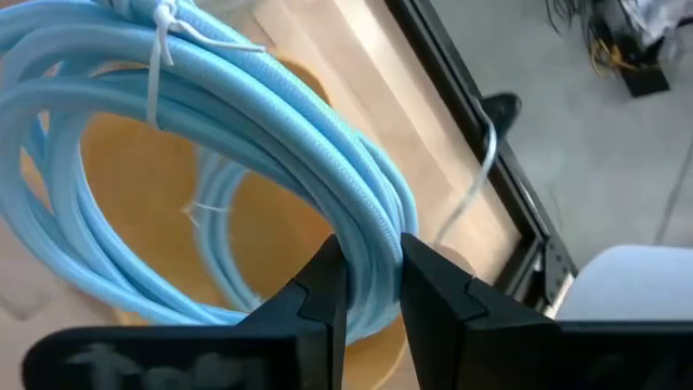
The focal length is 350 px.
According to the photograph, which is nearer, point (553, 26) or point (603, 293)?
point (603, 293)

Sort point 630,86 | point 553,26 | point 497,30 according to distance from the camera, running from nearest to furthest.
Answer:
1. point 497,30
2. point 553,26
3. point 630,86

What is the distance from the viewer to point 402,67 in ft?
1.15

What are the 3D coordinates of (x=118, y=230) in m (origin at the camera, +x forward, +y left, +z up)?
(0.220, 0.142, -0.023)

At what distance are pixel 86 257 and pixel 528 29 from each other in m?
2.56

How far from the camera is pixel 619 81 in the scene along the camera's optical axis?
9.033 feet

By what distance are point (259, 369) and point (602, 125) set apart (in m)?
3.20

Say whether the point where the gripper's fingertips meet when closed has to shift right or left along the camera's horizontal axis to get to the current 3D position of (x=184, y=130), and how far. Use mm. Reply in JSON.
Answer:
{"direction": "left", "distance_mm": 47}

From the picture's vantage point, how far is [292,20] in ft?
0.95

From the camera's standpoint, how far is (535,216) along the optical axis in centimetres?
43.5

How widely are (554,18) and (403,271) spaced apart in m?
2.84

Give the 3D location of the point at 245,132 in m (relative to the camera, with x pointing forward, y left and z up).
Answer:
(0.081, 0.023, 0.014)

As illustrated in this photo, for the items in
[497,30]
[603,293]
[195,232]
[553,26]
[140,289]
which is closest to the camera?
[140,289]

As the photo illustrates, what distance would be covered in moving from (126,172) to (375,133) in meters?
0.20

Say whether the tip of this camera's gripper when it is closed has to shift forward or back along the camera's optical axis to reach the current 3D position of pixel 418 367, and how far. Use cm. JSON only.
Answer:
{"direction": "back", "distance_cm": 2.0}

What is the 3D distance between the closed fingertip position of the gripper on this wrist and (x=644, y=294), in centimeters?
13.5

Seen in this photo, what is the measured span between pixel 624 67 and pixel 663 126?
0.87m

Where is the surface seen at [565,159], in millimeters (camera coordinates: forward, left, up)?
(2273, -1432, 223)

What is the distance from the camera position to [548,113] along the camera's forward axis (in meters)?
2.19

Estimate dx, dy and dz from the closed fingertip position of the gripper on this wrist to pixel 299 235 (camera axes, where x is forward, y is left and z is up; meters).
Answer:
(0.171, 0.047, -0.014)

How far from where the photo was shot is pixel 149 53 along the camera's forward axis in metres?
0.07

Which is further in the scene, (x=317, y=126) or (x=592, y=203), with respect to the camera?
(x=592, y=203)

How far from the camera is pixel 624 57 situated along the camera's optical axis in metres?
2.72

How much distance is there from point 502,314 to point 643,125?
3.83 meters

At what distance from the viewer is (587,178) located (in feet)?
7.88

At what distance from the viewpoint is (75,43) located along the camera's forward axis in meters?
0.08

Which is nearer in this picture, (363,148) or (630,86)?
(363,148)
